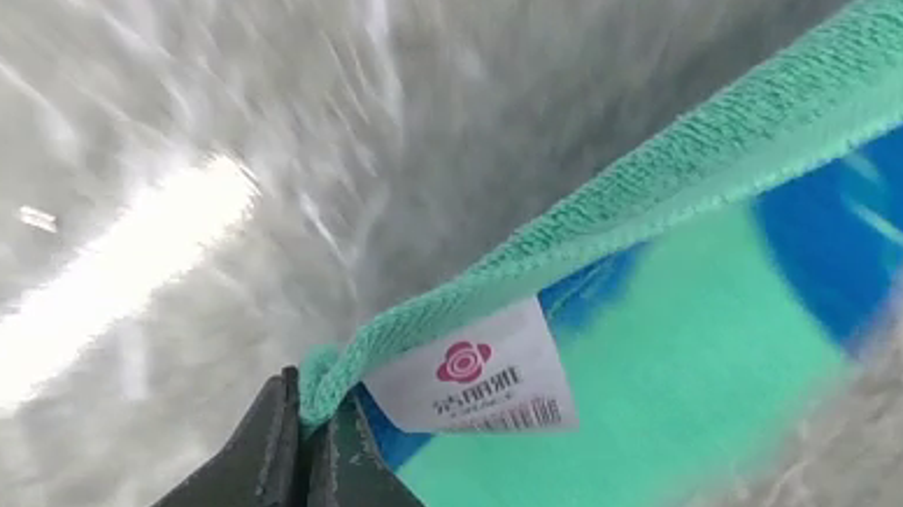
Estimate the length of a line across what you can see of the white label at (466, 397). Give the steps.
Actual size ≈ 2.8 cm
Edges: (397, 425), (559, 360)
Apparent size = sqrt((559 - 397)^2 + (425 - 360)^2) = 175 px
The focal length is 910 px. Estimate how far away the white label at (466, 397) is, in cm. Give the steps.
Distance = focal length * actual size / apparent size = 910 * 2.8 / 175 = 14.6 cm
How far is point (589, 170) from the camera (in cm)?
30.6
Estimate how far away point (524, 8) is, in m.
0.298
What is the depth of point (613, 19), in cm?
30.0
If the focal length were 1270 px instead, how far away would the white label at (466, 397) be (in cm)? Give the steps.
Distance = focal length * actual size / apparent size = 1270 * 2.8 / 175 = 20.3 cm
